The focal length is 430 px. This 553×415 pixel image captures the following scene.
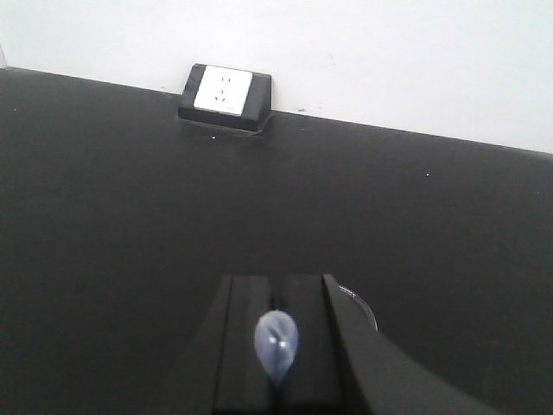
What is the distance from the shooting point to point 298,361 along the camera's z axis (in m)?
0.087

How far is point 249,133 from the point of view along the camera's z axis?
70.6 centimetres

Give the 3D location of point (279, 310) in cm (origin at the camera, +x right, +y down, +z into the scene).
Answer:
(0.0, 2.7, 9.9)

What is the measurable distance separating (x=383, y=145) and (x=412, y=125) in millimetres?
77

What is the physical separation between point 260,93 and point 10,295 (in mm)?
464

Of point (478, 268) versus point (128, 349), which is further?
point (478, 268)

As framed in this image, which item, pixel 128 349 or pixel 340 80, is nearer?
pixel 128 349

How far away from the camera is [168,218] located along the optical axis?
1.728ft

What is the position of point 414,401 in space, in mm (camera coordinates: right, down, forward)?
(21, 32, 65)

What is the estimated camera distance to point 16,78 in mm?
824

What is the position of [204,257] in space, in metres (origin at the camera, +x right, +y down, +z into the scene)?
(-0.082, 0.071, 0.477)

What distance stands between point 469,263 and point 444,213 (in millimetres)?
88

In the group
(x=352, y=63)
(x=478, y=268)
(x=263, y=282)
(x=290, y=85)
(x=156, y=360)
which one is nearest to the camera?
(x=263, y=282)

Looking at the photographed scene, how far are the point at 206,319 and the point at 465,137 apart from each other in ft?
2.333

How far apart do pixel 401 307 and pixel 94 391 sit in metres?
0.293

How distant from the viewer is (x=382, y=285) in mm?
459

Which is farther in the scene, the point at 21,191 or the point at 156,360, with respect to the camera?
the point at 21,191

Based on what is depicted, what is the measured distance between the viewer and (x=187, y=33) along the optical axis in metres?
0.728

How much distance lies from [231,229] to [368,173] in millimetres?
234

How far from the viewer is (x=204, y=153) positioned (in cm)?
65.1

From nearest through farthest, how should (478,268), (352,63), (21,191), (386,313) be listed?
1. (386,313)
2. (478,268)
3. (21,191)
4. (352,63)

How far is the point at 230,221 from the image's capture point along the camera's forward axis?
20.75 inches

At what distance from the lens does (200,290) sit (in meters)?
0.440
